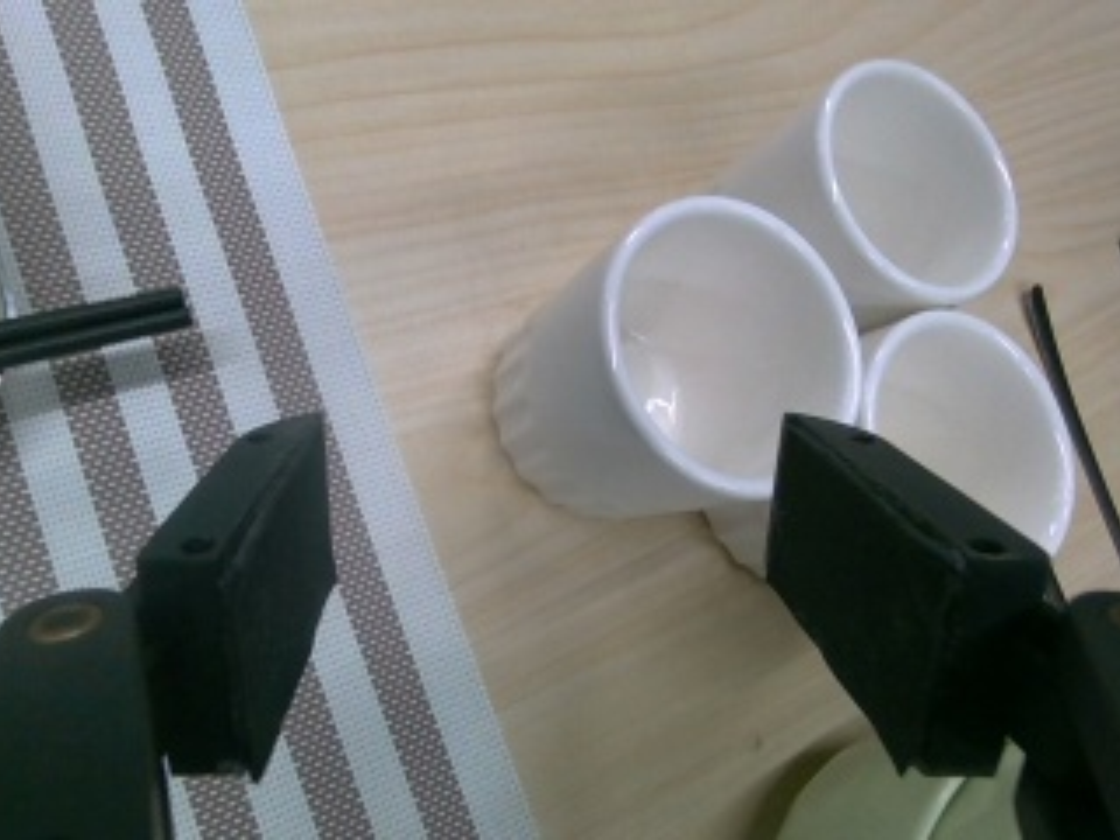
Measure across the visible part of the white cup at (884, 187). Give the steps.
True size ≈ 6.1 cm
Endpoints: (807, 110), (985, 288)
Size in pixels = √((985 − 807)² + (288 − 110)²) = 252 px
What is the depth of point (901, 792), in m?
0.17
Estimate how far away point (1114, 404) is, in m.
0.30
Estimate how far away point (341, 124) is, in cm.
20.9
